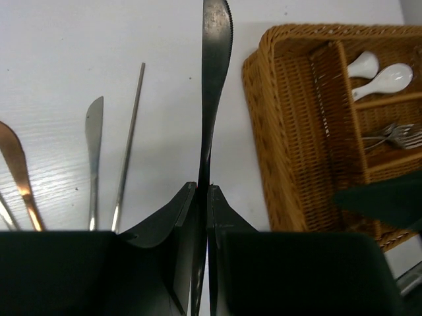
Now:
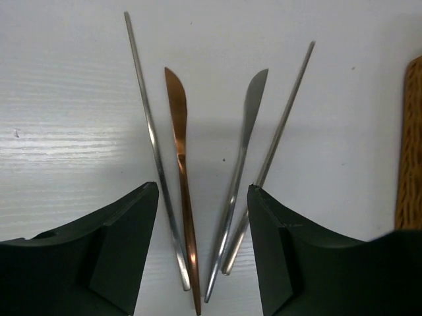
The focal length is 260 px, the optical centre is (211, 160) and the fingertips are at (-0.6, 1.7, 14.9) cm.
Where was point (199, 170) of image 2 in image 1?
[53, 203]
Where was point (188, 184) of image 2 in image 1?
[42, 219]
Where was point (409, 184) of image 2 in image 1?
[265, 166]
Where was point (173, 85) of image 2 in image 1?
[1, 133]
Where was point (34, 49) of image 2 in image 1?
out of view
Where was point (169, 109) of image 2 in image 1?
[3, 157]
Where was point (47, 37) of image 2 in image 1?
out of view
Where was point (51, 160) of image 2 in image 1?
out of view
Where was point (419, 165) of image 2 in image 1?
[265, 149]
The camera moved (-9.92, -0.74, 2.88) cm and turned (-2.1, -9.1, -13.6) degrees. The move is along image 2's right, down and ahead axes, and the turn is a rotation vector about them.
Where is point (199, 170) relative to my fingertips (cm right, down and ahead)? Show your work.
Same point in image 1: (53, 203)
Lens distortion: small
Without the rotation = (53, 203) rotated by (2.1, 9.1, 13.6) degrees = (101, 160)
Shift in x = 101 − 199 = -98 px
Pixels from centre = 101 − 211 = -110 px
Depth = (focal length × move right − pixels from centre × move ahead) / shift = (260 × (-9.92) − (-110) × 2.88) / (-98) = (-2579.2 − (-316.8)) / (-98) = -2262.4 / (-98) = 23.1 cm
Right of the camera = (x − centre x) × depth / focal length = (199 − 211) × 23.1 / 260 = -1.1 cm
Down from the camera = (y − centre y) × depth / focal length = (170 − 160) × 23.1 / 260 = 0.9 cm
Offset = (right, down, depth) − fingertips = (-1.1, 0.9, 23.1) − (-0.6, 1.7, 14.9) = (-0.5, -0.8, 8.2) cm
If I closed now, would that point be between the fingertips? no
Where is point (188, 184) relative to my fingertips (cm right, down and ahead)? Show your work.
Same point in image 1: (42, 219)
Lens distortion: small
Without the rotation = (42, 219) rotated by (2.1, 9.1, 13.6) degrees = (89, 172)
Shift in x = 89 − 188 = -99 px
Pixels from centre = 89 − 211 = -122 px
Depth = (focal length × move right − pixels from centre × move ahead) / shift = (260 × (-9.92) − (-122) × 2.88) / (-99) = (-2579.2 − (-351.36)) / (-99) = -2227.84 / (-99) = 22.5 cm
Right of the camera = (x − centre x) × depth / focal length = (188 − 211) × 22.5 / 260 = -2.0 cm
Down from the camera = (y − centre y) × depth / focal length = (184 − 160) × 22.5 / 260 = 2.1 cm
Offset = (right, down, depth) − fingertips = (-2.0, 2.1, 22.5) − (-0.6, 1.7, 14.9) = (-1.4, 0.4, 7.6) cm
If I closed now, would that point be between the fingertips? no
